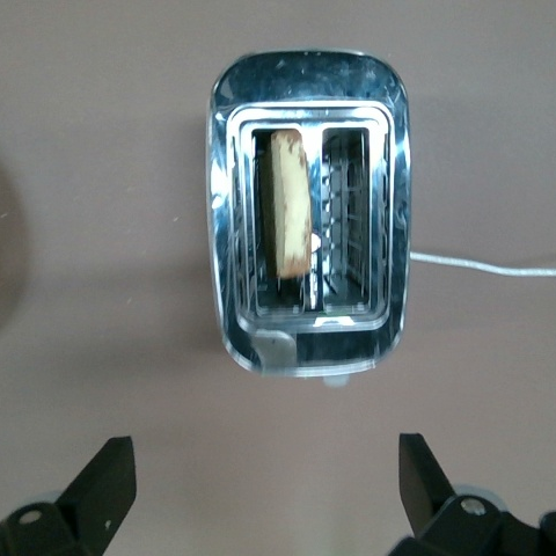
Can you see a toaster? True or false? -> true
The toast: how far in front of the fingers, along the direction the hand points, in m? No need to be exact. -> Something like 0.14 m.
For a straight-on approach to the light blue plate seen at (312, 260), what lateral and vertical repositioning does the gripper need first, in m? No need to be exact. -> I'd need a view that shows the light blue plate, and this one doesn't.
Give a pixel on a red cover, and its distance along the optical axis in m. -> No red cover in view, so I can't say.
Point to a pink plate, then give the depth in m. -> I'd need a view that shows the pink plate, and this one doesn't.
